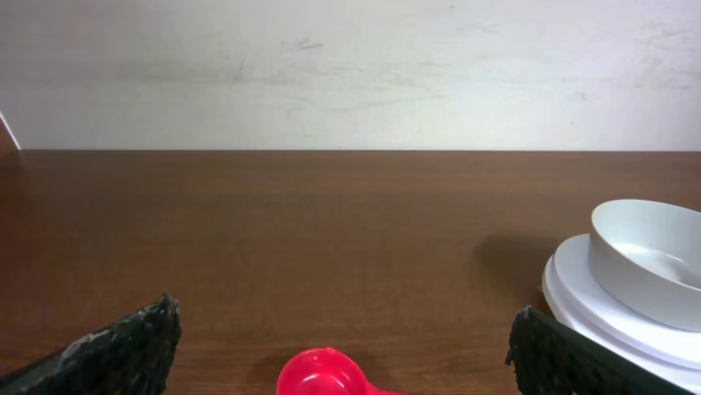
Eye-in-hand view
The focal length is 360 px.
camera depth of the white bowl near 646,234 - 13 inches.
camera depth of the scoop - 10 inches.
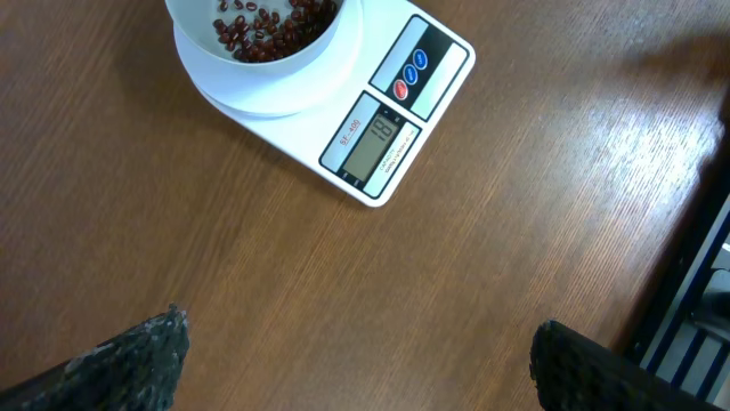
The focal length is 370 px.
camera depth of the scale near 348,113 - 11 inches.
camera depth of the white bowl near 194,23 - 10 inches.
